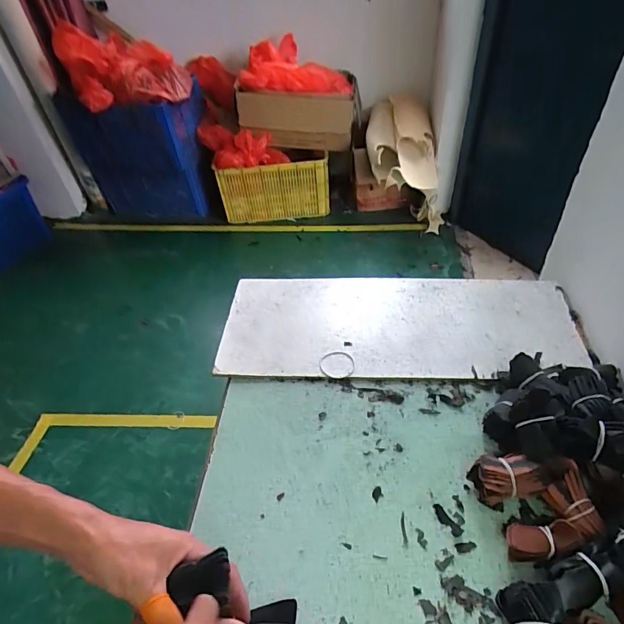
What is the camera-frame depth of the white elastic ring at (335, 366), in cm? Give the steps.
Opposite edges: (318, 365), (355, 365)
True span across the view ≈ 5.5 cm
Span in pixels = 355 − 318 = 37 px
Focal length ≈ 420 px
Distance from the camera = focal length × true span / span in pixels = 420 × 5.5 / 37 = 62.4 cm
